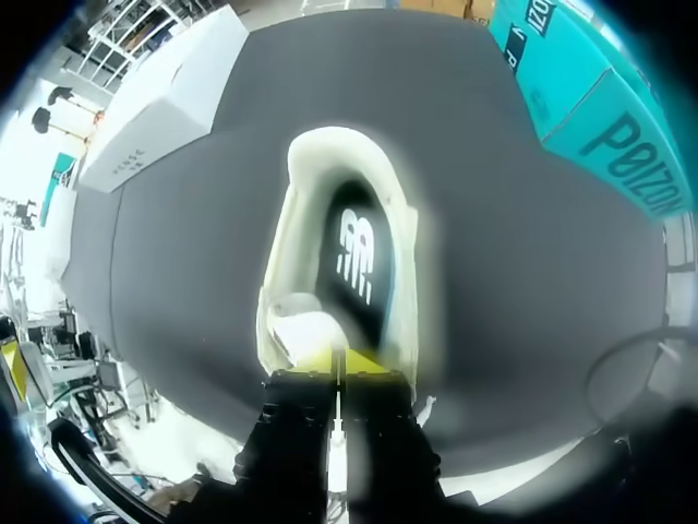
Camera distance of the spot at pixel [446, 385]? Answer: ~6.8 in.
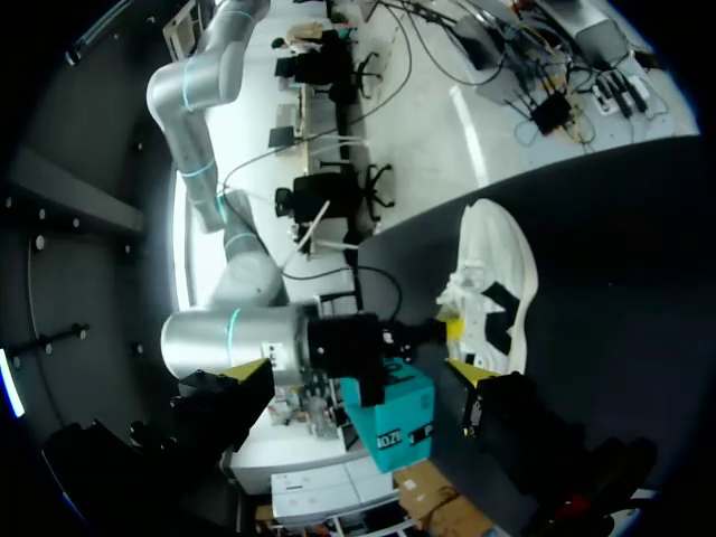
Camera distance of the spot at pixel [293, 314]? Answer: ~9.6 in.
